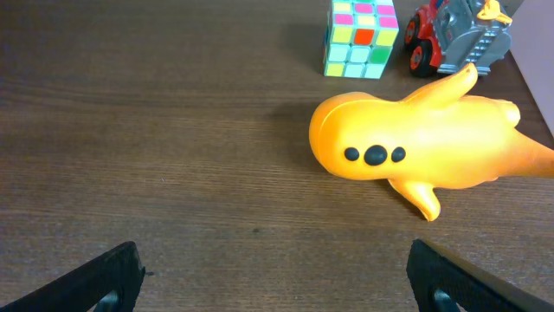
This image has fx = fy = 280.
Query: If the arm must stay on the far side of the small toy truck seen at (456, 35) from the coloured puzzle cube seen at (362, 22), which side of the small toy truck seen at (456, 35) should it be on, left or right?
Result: Right.
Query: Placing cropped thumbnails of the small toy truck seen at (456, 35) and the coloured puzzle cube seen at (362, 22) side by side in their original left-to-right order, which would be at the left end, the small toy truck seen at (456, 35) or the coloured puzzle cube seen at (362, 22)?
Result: The coloured puzzle cube.
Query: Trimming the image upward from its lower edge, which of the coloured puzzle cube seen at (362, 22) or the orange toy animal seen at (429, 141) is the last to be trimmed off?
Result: The coloured puzzle cube.
